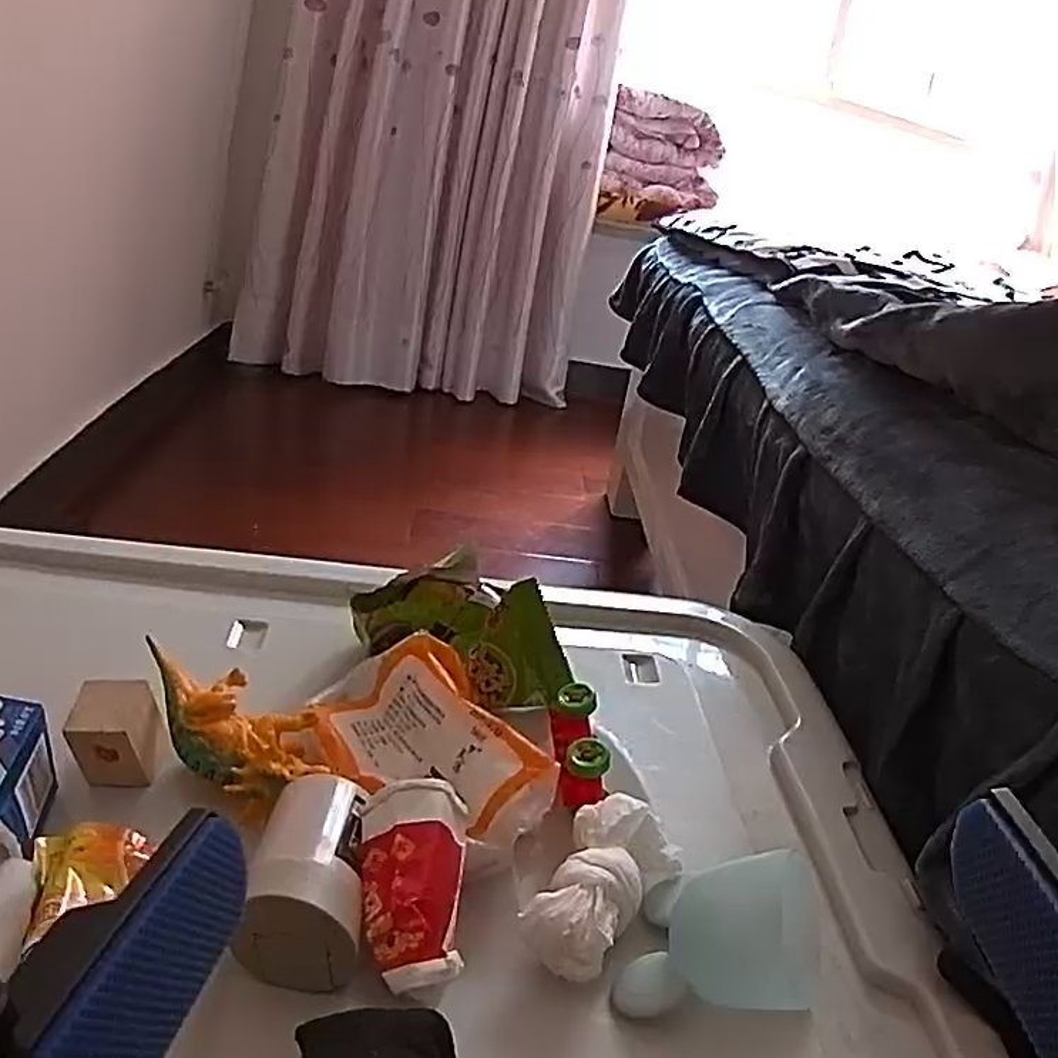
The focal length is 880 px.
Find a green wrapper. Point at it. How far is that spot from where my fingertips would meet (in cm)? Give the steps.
Where the fingertips would meet: pixel (605, 810), depth ~ 12.9 cm
Green wrapper: pixel (472, 630), depth ~ 44.3 cm
Ahead = object depth - fingertip depth = 44.3 - 12.9 = 31.4 cm
Right of the fingertips ~ -6.5 cm
Down from the fingertips ~ -0.6 cm
Straight-line distance = sqrt(ahead**2 + right**2 + down**2) = sqrt(31.4**2 + (-6.5)**2 + (-0.6)**2) = 32.1 cm
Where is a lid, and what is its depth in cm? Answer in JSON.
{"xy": [735, 1021], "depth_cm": 29.8}
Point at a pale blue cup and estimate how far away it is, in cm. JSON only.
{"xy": [756, 929], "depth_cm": 28.9}
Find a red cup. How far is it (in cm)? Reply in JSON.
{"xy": [410, 886], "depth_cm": 28.6}
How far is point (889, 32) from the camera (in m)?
2.28
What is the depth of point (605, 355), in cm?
216.8
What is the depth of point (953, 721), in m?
0.39
